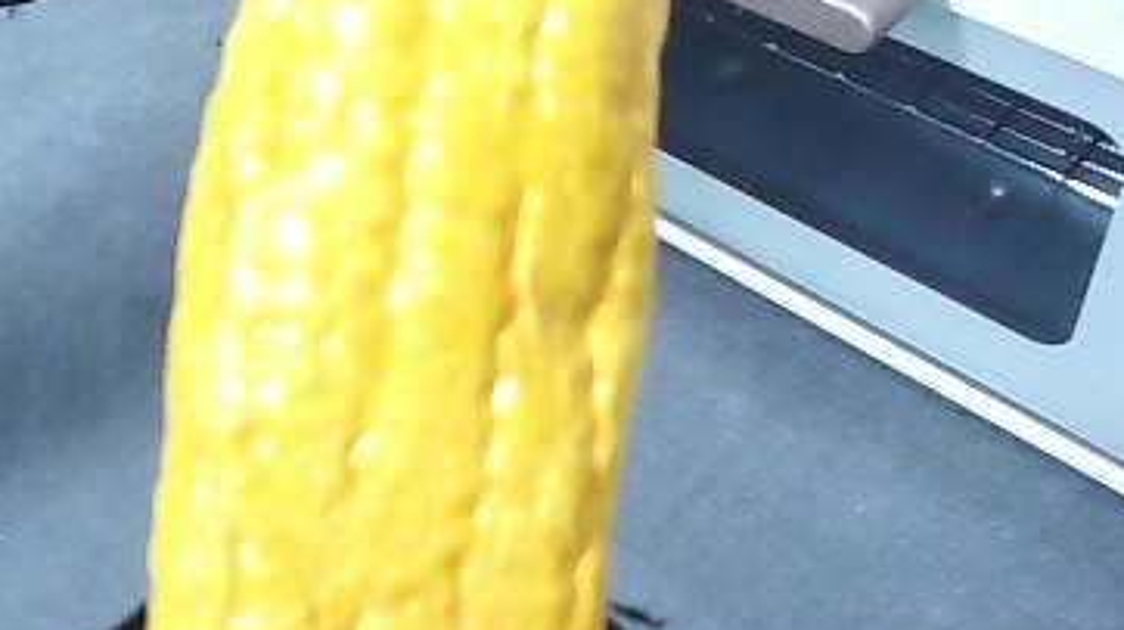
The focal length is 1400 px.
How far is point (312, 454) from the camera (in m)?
0.10
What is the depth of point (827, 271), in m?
0.42
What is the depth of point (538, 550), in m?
0.10
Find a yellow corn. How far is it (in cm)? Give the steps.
Pixel: (417, 252)
Endpoints: (169, 375), (626, 418)
Span in pixels = √((626 − 169)² + (418 − 375)²) = 459 px
Physical span ≈ 3.5 cm
Distance = focal length × physical span / span in pixels = 1400 × 3.5 / 459 = 10.7 cm
